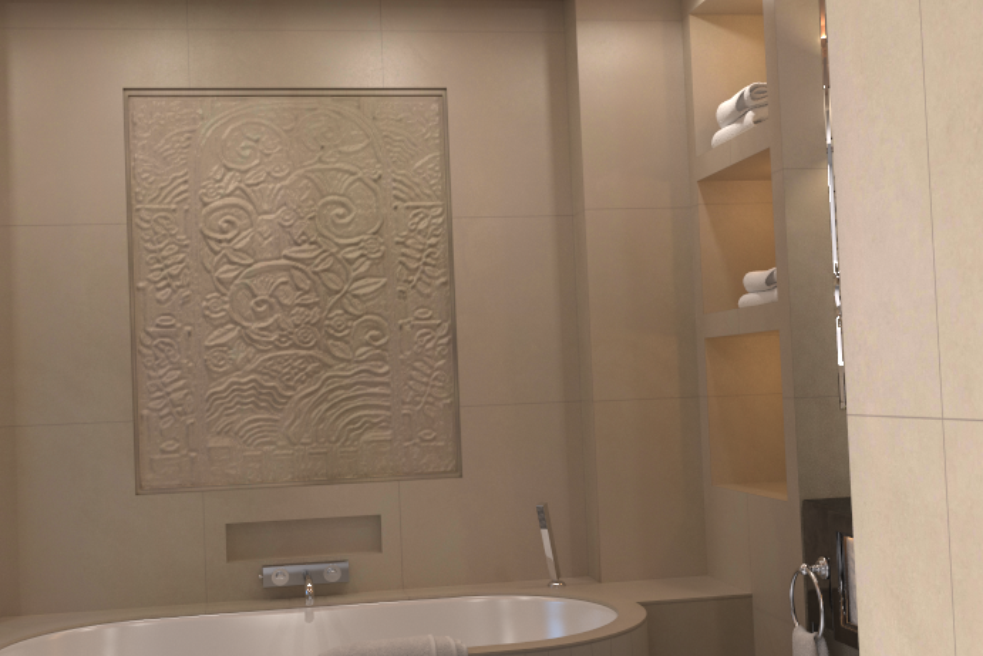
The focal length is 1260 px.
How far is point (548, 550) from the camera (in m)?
4.099
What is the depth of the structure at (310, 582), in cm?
402.4
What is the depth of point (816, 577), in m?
3.308
